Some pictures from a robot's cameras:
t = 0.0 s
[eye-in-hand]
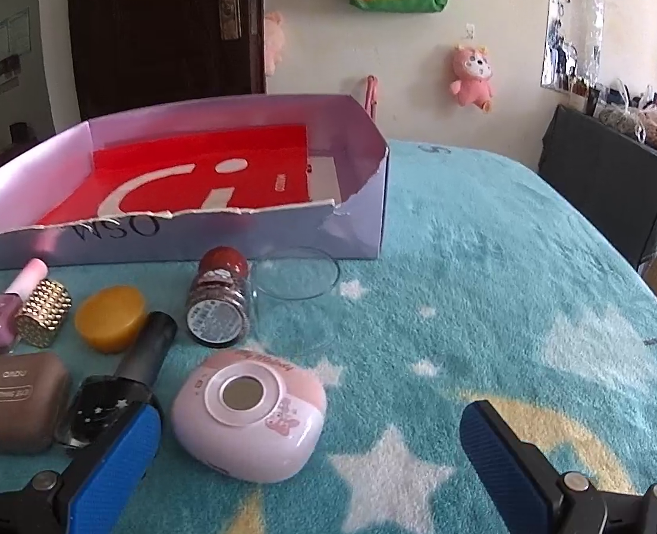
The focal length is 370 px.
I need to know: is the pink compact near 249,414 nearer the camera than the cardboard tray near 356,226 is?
yes
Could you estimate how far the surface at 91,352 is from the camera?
148 millimeters
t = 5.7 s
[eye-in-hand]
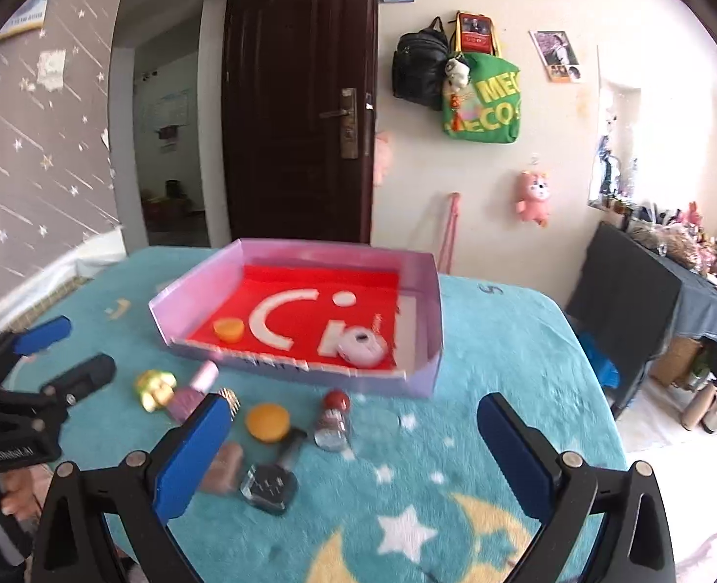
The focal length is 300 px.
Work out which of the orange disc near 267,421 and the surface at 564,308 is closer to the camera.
the orange disc near 267,421
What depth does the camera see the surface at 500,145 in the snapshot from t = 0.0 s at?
1312 millimeters
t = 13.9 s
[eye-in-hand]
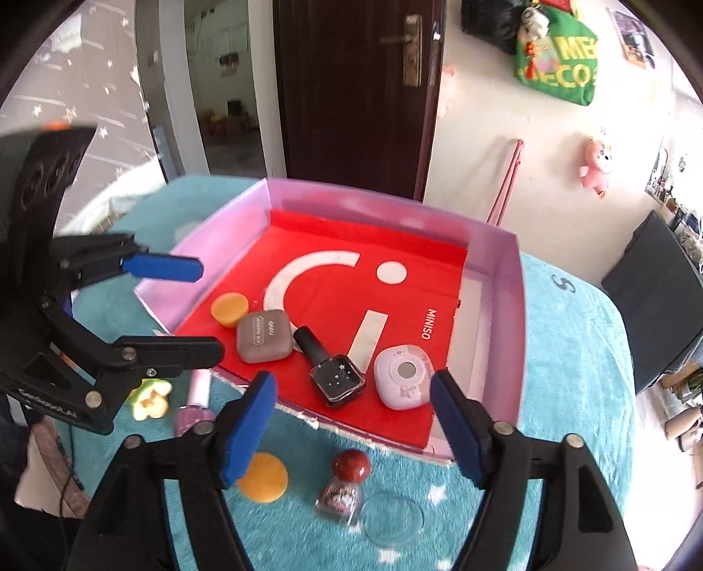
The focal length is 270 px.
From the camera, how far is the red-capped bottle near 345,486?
145 millimeters
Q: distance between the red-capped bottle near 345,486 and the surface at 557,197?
1323 millimeters
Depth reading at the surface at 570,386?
200 millimeters
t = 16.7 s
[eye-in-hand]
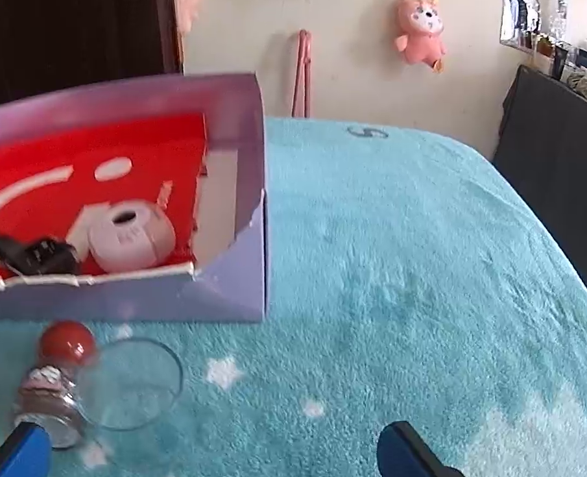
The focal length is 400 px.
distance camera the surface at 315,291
204 millimeters
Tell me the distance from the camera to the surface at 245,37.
1149 millimeters
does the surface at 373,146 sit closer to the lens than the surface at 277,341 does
no
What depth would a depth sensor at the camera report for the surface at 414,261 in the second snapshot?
438 millimeters
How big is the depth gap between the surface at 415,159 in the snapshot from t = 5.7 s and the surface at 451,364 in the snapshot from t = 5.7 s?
909 millimeters
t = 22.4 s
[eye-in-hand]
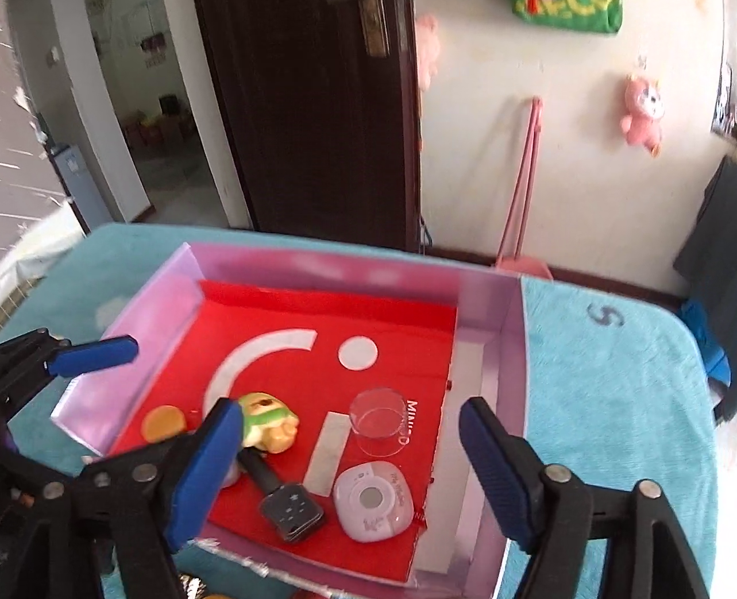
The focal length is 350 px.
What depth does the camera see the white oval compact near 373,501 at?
184 millimeters
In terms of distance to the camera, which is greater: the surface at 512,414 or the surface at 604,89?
the surface at 604,89
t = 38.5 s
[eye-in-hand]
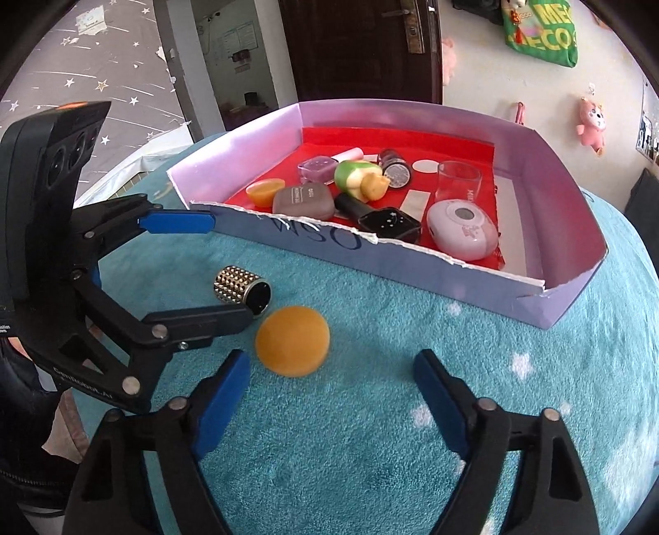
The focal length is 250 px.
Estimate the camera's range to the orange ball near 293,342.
118 millimeters
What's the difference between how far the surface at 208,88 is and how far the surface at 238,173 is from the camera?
1297 millimeters
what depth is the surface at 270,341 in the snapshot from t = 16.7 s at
175 millimeters
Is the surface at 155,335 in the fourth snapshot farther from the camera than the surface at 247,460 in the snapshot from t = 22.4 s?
no
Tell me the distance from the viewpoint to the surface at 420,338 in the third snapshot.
240 millimeters
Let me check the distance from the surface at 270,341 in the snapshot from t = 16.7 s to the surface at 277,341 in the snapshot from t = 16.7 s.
4 millimeters
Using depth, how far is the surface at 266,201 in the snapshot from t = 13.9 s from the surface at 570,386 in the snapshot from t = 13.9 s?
428 millimeters
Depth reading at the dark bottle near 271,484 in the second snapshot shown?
174 millimeters
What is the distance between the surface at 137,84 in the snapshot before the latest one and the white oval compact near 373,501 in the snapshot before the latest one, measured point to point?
5172 millimeters
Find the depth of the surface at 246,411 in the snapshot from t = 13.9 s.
83 millimeters
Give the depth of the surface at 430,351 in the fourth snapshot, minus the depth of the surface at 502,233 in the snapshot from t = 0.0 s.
-81 millimeters
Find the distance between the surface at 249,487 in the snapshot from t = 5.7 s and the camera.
169 millimeters
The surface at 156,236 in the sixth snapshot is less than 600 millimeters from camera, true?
yes
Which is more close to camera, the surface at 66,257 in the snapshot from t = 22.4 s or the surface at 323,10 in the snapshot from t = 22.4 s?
the surface at 66,257 in the snapshot from t = 22.4 s
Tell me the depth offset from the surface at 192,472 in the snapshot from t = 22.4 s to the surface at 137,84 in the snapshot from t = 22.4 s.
3142 millimeters
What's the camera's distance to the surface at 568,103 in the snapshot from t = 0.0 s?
1170 millimeters
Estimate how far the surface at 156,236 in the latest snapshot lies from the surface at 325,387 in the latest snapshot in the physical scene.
263 millimeters
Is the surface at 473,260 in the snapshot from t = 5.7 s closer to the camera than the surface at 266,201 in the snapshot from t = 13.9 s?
no
